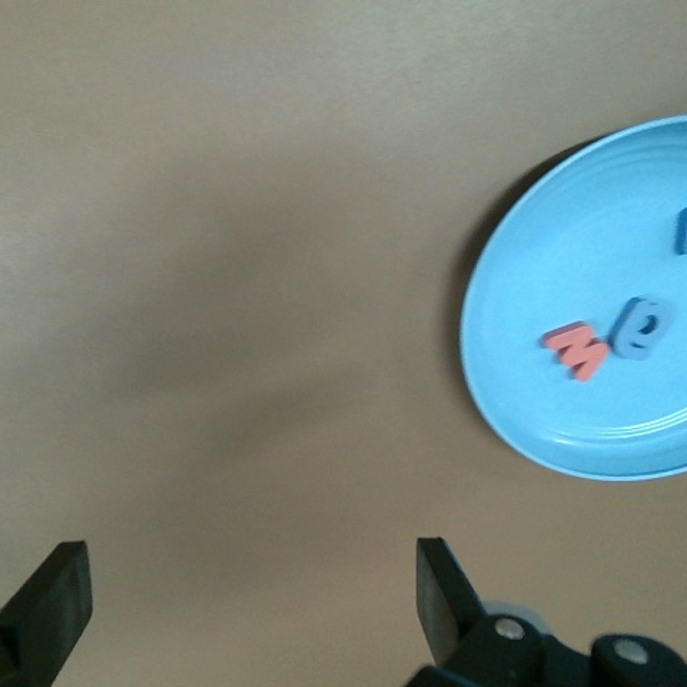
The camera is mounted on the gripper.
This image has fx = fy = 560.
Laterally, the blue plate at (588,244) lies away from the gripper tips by 17.1 centimetres right.
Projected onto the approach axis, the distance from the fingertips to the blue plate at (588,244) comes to 14.0 centimetres.
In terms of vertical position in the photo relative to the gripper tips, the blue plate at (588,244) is further up.
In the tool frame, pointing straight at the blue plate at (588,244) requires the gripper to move up.
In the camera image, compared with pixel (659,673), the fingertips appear higher.
